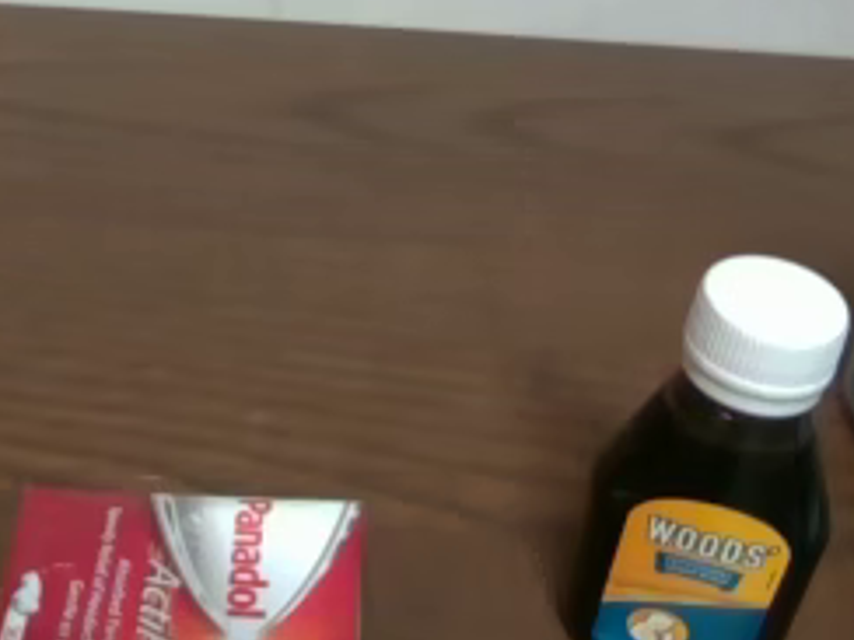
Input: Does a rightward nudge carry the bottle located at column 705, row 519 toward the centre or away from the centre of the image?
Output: Away from the centre.
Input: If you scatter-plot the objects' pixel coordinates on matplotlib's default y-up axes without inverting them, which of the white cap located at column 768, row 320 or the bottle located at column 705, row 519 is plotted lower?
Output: The white cap.
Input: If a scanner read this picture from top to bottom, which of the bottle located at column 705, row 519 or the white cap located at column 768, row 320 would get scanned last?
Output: The bottle.
